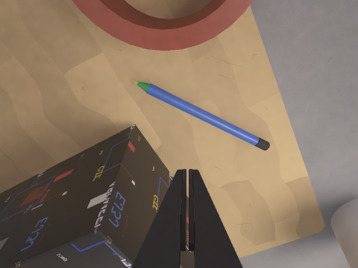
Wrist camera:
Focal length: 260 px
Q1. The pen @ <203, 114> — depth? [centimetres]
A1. About 18.6 centimetres.

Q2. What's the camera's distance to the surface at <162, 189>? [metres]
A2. About 0.190 metres.

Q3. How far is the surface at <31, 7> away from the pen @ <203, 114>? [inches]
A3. About 5.0 inches.

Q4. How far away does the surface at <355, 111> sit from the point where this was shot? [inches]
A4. About 7.5 inches.

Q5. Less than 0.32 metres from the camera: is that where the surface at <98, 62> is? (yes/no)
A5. Yes.

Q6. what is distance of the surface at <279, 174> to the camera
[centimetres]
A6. About 22.0 centimetres.

